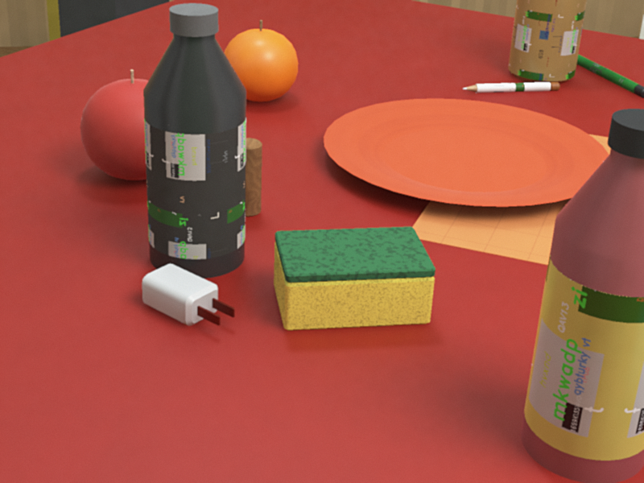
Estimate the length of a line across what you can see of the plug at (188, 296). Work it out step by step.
Actual size ≈ 3.0 cm
Edge pixels: (177, 320), (199, 276)
Size in the image = √((199 − 177)² + (320 − 276)²) = 49 px
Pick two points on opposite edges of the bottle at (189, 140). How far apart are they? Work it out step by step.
Actual size ≈ 6.4 cm
Edge pixels: (145, 140), (245, 140)
Size in the image = 245 − 145 = 100 px
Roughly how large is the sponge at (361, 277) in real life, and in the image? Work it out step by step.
Actual size ≈ 10.2 cm
Edge pixels: (273, 281), (434, 275)
Size in the image = √((434 − 273)² + (281 − 275)²) = 161 px
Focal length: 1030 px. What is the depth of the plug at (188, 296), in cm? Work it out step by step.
Distance from the camera = focal length × actual size ÷ size in the image = 1030 × 3.0 ÷ 49 = 63.1 cm
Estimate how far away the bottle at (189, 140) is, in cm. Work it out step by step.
Distance from the camera = focal length × actual size ÷ size in the image = 1030 × 6.4 ÷ 100 = 65.9 cm
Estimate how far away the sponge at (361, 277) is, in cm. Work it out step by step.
Distance from the camera = focal length × actual size ÷ size in the image = 1030 × 10.2 ÷ 161 = 65.3 cm
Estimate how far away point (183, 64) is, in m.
0.63
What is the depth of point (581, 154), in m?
0.88
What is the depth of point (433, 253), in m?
0.73
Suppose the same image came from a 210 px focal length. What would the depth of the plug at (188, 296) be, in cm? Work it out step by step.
Distance from the camera = focal length × actual size ÷ size in the image = 210 × 3.0 ÷ 49 = 12.9 cm
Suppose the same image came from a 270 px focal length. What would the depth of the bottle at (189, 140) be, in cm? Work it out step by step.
Distance from the camera = focal length × actual size ÷ size in the image = 270 × 6.4 ÷ 100 = 17.3 cm
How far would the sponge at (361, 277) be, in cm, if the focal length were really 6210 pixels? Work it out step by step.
Distance from the camera = focal length × actual size ÷ size in the image = 6210 × 10.2 ÷ 161 = 393.4 cm
